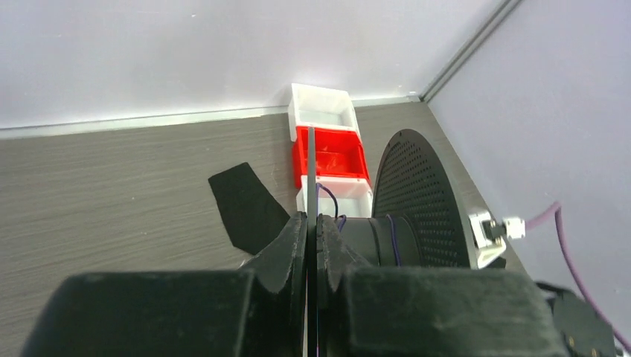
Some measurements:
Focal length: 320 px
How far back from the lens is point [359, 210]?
28.7 in
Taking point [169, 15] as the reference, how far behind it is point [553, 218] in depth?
9.7 in
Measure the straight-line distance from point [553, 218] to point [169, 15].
35.9 in
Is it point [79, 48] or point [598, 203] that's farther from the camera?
point [598, 203]
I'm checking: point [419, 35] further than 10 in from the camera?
yep
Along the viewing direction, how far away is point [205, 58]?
23.9 in
